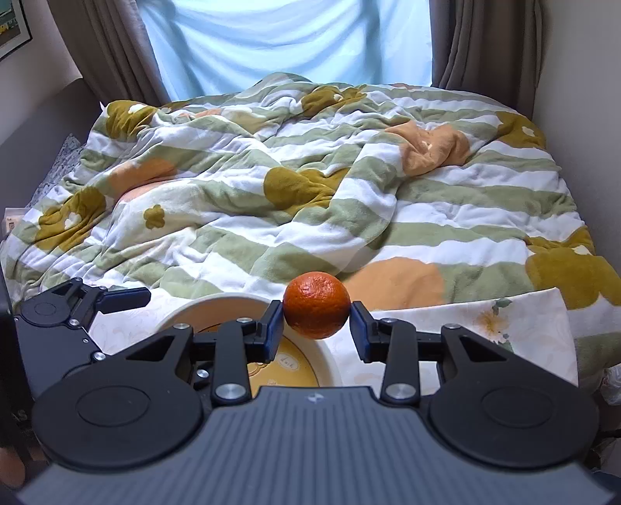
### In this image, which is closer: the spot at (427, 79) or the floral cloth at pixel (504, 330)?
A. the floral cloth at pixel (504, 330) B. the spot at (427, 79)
A

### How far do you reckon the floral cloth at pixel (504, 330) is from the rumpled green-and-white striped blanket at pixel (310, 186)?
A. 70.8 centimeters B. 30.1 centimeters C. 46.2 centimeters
C

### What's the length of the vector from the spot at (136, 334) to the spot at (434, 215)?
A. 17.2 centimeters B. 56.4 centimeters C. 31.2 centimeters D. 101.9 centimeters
B

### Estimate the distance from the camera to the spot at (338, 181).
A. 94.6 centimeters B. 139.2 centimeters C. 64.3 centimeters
C

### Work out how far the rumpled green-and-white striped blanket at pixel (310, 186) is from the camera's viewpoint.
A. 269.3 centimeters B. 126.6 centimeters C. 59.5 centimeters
C

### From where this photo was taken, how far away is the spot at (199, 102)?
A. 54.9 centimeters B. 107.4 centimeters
B

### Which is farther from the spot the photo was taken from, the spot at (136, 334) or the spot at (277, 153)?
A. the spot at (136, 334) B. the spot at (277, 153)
B

